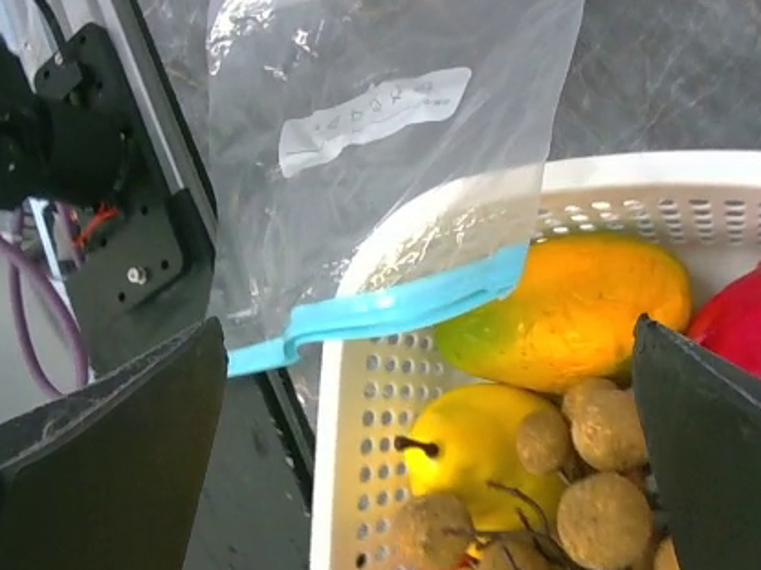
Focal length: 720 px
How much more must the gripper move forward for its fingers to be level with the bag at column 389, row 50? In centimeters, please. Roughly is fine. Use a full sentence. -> Along where the gripper points, the separation between its tips and the bag at column 389, row 50 is 26 cm.
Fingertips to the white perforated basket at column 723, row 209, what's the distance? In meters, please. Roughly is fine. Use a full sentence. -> The gap from the gripper tips to the white perforated basket at column 723, row 209 is around 0.15 m.
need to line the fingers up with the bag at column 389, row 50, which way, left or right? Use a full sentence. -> From the hand's current position, the bag at column 389, row 50 is to the left.
